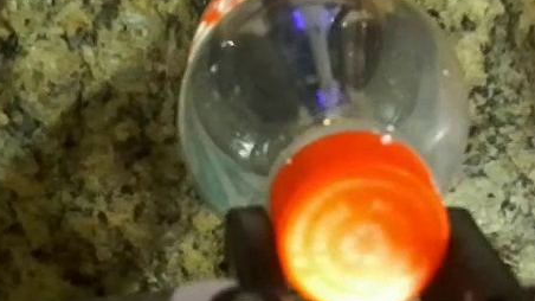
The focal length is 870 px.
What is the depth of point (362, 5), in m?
0.204
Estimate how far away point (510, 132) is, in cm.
36.8
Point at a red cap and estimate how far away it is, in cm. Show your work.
Pixel: (359, 210)
Opposite edges: (277, 239), (443, 205)
Size in pixels = √((443 - 277)² + (239 - 205)²) = 169 px
Actual size ≈ 3.0 cm
Depth = focal length · actual size / size in pixels = 870 · 3.0 / 169 = 15.4 cm
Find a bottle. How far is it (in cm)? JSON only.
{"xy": [321, 101], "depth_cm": 19.1}
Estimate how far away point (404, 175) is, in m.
0.155
